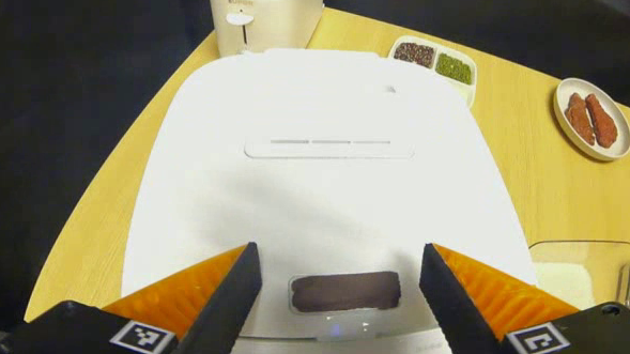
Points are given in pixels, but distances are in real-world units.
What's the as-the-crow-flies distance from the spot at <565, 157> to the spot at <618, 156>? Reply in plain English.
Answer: I get 12.1 cm.
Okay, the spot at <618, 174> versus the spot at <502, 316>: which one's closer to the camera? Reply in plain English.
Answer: Should be the spot at <502, 316>.
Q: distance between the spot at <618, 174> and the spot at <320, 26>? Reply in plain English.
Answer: My estimate is 62.6 cm.
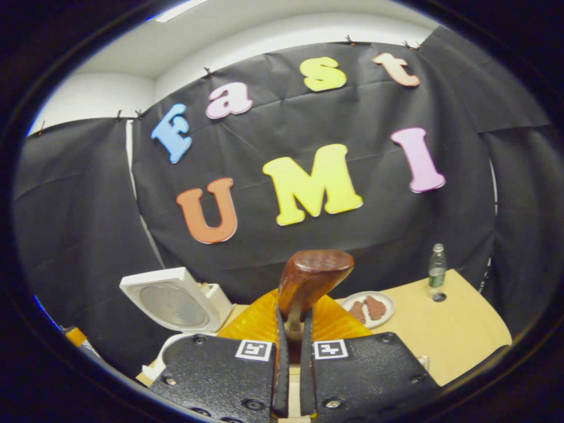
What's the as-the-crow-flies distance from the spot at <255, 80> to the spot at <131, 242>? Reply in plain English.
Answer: I get 112.0 cm.
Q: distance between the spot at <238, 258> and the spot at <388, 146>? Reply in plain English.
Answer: My estimate is 85.6 cm.
